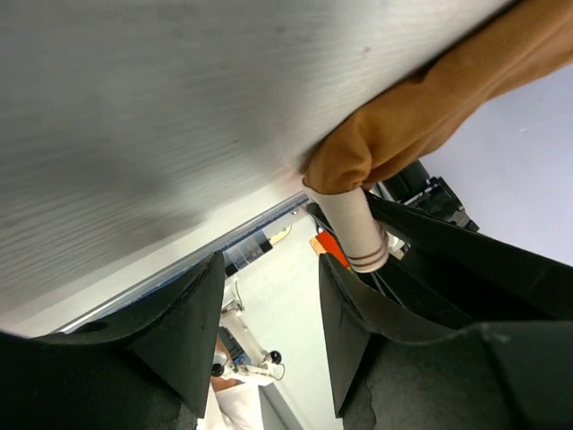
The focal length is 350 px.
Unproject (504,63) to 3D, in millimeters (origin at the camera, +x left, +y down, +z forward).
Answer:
(-79, -56, 125)

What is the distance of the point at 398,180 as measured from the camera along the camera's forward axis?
47.9cm

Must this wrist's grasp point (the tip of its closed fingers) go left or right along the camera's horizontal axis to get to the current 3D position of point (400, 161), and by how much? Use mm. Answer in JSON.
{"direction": "right", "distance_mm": 59}

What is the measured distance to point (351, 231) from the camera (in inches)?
5.89

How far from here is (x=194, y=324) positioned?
0.102 m

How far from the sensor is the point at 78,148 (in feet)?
0.160

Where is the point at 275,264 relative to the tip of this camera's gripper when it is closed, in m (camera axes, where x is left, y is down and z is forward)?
(0.059, 0.296, 2.278)

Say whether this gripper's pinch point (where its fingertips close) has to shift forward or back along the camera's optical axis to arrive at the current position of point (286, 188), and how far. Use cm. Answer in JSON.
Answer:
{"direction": "forward", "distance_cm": 7.2}

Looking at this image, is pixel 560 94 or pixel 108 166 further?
pixel 560 94

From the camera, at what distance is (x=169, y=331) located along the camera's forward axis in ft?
0.265

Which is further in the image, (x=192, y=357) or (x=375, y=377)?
(x=192, y=357)

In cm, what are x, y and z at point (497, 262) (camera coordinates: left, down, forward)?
(-9.4, 1.9, 15.3)

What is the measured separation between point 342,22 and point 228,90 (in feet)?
0.078

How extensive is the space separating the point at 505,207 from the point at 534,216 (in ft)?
0.172

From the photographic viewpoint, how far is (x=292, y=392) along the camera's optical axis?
242.9 centimetres

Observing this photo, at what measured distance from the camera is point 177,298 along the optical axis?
94 mm

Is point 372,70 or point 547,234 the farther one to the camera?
point 547,234

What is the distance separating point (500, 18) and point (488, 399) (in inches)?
5.68

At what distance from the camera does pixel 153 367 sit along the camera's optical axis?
7.1cm

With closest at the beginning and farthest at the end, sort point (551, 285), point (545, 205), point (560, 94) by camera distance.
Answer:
1. point (551, 285)
2. point (560, 94)
3. point (545, 205)

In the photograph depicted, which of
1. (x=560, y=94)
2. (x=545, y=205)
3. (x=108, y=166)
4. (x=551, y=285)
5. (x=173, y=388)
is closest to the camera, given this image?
(x=108, y=166)

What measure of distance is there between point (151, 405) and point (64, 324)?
14.7 centimetres

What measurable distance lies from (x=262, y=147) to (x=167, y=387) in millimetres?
68

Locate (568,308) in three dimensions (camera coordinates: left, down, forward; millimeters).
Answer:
(-109, 34, 134)

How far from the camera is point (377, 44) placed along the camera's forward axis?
3.25 inches

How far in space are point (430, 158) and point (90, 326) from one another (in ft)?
2.696

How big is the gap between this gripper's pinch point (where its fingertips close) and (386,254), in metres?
0.055
